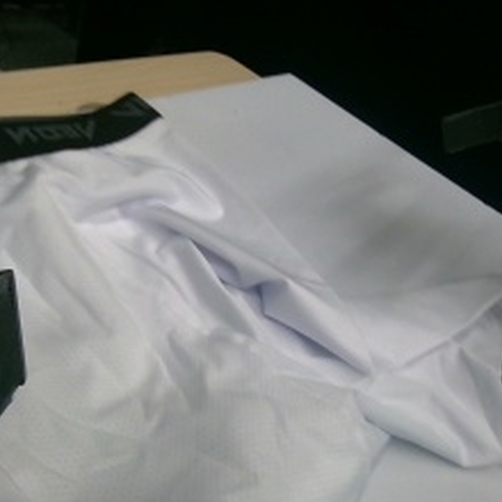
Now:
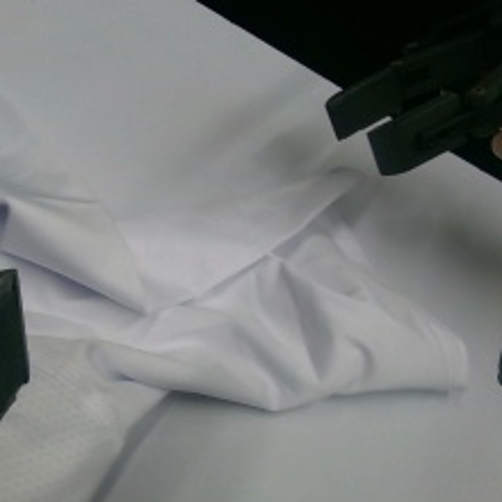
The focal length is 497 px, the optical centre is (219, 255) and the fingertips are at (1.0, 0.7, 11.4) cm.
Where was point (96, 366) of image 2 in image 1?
[359, 407]
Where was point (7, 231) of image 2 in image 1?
[267, 300]
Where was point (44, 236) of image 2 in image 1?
[307, 307]
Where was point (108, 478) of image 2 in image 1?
[358, 496]
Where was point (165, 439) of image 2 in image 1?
[389, 473]
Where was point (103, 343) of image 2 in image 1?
[359, 392]
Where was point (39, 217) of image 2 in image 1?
[303, 293]
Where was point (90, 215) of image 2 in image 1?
[328, 295]
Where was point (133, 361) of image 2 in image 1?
[373, 409]
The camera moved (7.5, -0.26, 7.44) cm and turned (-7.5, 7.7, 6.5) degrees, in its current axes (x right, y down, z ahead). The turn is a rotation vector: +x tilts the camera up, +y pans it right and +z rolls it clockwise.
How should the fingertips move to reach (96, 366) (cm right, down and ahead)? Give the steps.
Same point in image 1: (359, 407)
Lens distortion: small
Corrected for the turn = (359, 407) rotated by (7.5, -7.7, -6.5) degrees = (298, 323)
Shift in x = 298 - 96 = 202 px
Pixels from centre = 298 - 219 = 79 px
Depth = (focal length * move right - pixels from centre * move ahead) / shift = (497 * 7.5 - 79 * 7.44) / 202 = (3727.5 - 587.76) / 202 = 3139.74 / 202 = 15.5 cm
Right of the camera = (x - centre x) * depth / focal length = (96 - 219) * 15.5 / 497 = -3.8 cm
Down from the camera = (y - centre y) * depth / focal length = (366 - 255) * 15.5 / 497 = 3.5 cm
From the fingertips = (right, down, depth) - fingertips = (-3.8, 3.5, 15.5) - (1.0, 0.7, 11.4) = (-4.8, 2.8, 4.1) cm
Between the fingers? no
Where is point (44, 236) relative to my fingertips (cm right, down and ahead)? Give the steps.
Same point in image 1: (307, 307)
Lens distortion: small
Corrected for the turn = (307, 307) rotated by (7.5, -7.7, -6.5) degrees = (241, 235)
Shift in x = 241 - 44 = 197 px
Pixels from centre = 241 - 219 = 22 px
Depth = (focal length * move right - pixels from centre * move ahead) / shift = (497 * 7.5 - 22 * 7.44) / 197 = (3727.5 - 163.68) / 197 = 3563.82 / 197 = 18.1 cm
Right of the camera = (x - centre x) * depth / focal length = (44 - 219) * 18.1 / 497 = -6.4 cm
Down from the camera = (y - centre y) * depth / focal length = (236 - 255) * 18.1 / 497 = -0.7 cm
From the fingertips = (right, down, depth) - fingertips = (-6.4, -0.7, 18.1) - (1.0, 0.7, 11.4) = (-7.4, -1.4, 6.7) cm
Between the fingers? no
